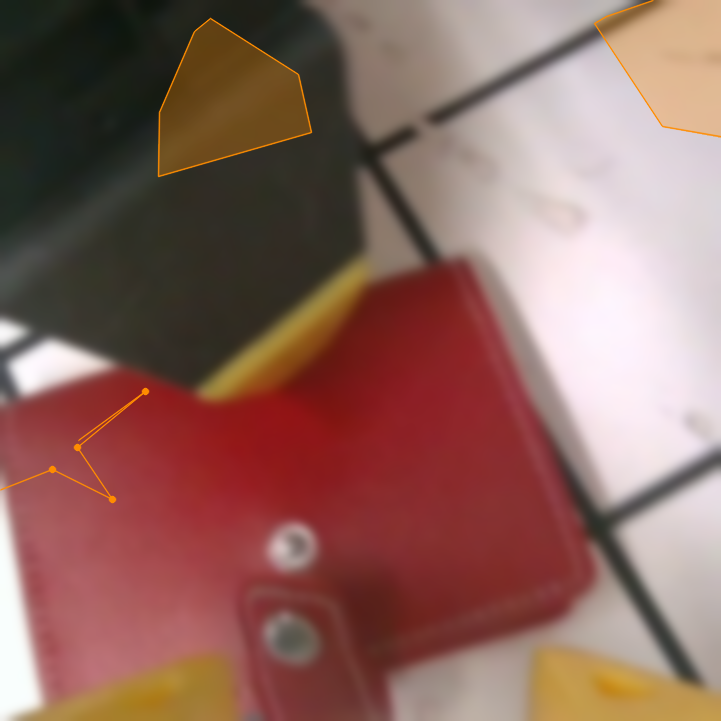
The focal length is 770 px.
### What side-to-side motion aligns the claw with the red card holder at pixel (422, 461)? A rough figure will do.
right 1 cm

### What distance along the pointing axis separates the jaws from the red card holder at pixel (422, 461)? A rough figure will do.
6 cm

